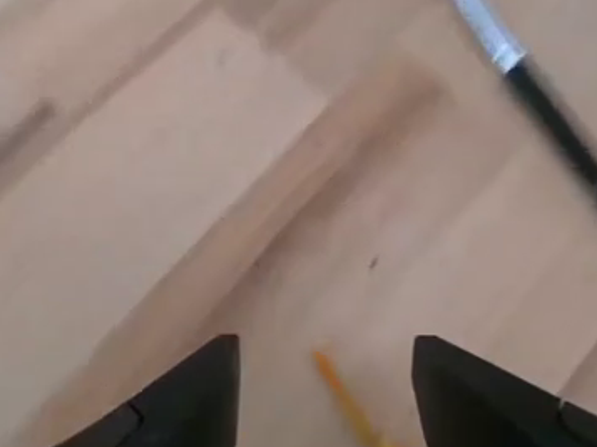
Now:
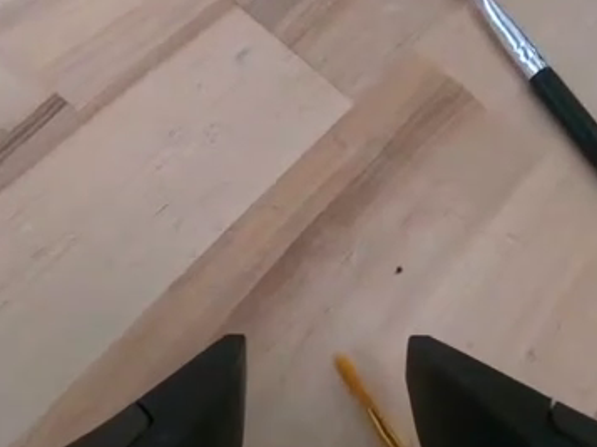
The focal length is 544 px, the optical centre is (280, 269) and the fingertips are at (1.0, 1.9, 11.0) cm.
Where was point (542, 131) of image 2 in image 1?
[518, 124]
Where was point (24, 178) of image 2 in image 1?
[19, 182]
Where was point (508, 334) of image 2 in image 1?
[480, 322]
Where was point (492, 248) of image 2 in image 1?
[467, 240]
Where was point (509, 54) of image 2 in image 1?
[486, 48]
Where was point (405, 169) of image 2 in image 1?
[382, 165]
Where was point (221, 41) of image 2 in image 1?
[202, 44]
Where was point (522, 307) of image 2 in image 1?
[494, 296]
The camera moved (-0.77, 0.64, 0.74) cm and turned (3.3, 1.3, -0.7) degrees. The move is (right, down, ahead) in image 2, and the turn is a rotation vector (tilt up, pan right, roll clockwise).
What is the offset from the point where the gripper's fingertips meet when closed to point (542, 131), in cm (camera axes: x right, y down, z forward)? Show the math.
In image 1: (518, 124)
Lens distortion: small
Corrected for the turn = (518, 124) rotated by (-3.3, -1.3, 0.7) degrees = (502, 161)
Disparity in x = 502 - 542 = -40 px
Pixels from centre = 502 - 280 = 222 px
Depth = (focal length * move right - pixels from centre * move ahead) / disparity = (544 * (-0.77) - 222 * 0.74) / (-40) = (-418.88 - 164.28) / (-40) = -583.16 / (-40) = 14.6 cm
Right of the camera = (x - centre x) * depth / focal length = (542 - 280) * 14.6 / 544 = 7.0 cm
Down from the camera = (y - centre y) * depth / focal length = (131 - 269) * 14.6 / 544 = -3.7 cm
Offset = (right, down, depth) - fingertips = (7.0, -3.7, 14.6) - (1.0, 1.9, 11.0) = (6.0, -5.6, 3.6) cm
Is that point where the fingertips would close? no
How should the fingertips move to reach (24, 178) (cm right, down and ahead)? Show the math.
In image 1: (19, 182)
Lens distortion: small
Corrected for the turn = (19, 182) rotated by (-3.3, -1.3, 0.7) degrees = (7, 210)
Disparity in y = 210 - 178 = 32 px
Pixels from centre = 210 - 269 = -59 px
Depth = (focal length * move down - pixels from centre * move ahead) / disparity = (544 * 0.64 - (-59) * 0.74) / 32 = (348.16 - (-43.66)) / 32 = 391.82 / 32 = 12.2 cm
Right of the camera = (x - centre x) * depth / focal length = (24 - 280) * 12.2 / 544 = -5.7 cm
Down from the camera = (y - centre y) * depth / focal length = (178 - 269) * 12.2 / 544 = -2.0 cm
Offset = (right, down, depth) - fingertips = (-5.7, -2.0, 12.2) - (1.0, 1.9, 11.0) = (-6.7, -3.9, 1.2) cm
Is that point where the fingertips would close? no
